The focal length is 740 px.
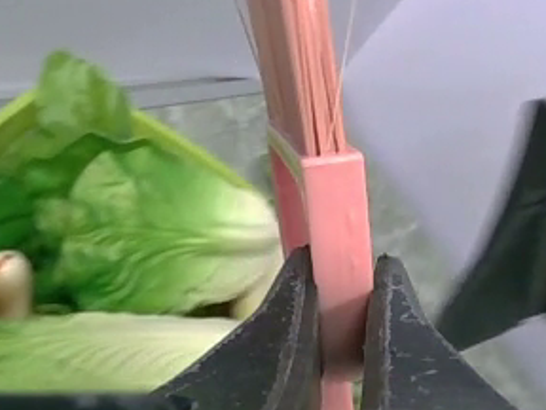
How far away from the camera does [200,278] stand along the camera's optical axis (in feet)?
1.664

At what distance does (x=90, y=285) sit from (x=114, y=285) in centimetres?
1.4

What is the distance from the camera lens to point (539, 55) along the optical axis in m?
0.789

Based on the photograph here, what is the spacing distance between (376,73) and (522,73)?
201 millimetres

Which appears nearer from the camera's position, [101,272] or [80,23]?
[101,272]

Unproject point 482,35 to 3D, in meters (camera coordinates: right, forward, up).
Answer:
(0.242, 0.830, 0.197)

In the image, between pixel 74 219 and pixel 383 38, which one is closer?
pixel 74 219

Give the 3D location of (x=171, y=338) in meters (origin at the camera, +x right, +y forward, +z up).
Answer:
(-0.054, 0.422, -0.073)

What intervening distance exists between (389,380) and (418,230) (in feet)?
2.689

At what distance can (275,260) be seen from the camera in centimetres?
57.1

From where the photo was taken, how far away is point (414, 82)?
0.906 m

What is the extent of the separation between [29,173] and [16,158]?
0.026 metres

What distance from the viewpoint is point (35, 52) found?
65.2 centimetres

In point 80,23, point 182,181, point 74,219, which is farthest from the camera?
point 80,23

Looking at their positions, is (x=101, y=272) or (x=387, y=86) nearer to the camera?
(x=101, y=272)

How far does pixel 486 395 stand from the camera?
0.262 feet

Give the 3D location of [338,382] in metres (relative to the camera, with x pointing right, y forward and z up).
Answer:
(0.008, 0.085, -0.020)

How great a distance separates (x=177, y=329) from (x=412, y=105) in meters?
0.571

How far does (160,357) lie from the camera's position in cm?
41.3

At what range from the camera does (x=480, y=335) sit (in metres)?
0.303

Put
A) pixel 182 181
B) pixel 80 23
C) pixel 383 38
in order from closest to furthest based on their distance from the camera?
pixel 182 181
pixel 80 23
pixel 383 38

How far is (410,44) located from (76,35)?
414 mm

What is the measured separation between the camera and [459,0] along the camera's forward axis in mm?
841
